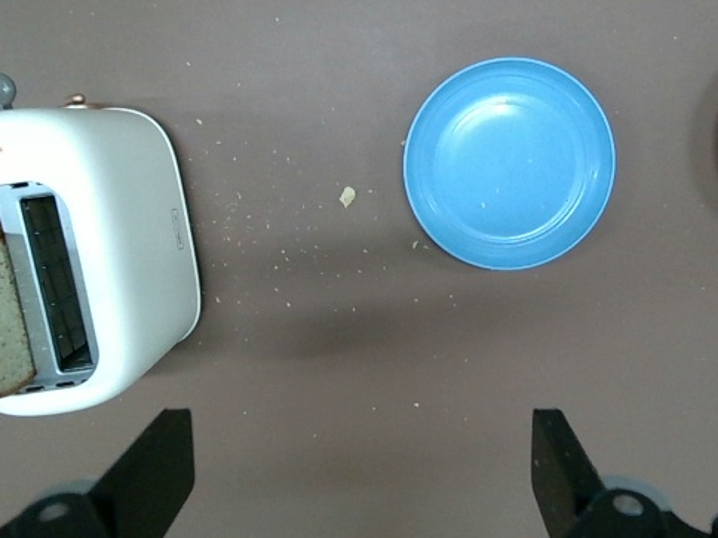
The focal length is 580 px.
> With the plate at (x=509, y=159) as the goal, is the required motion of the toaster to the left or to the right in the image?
right
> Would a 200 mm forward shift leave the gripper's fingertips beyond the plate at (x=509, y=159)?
no
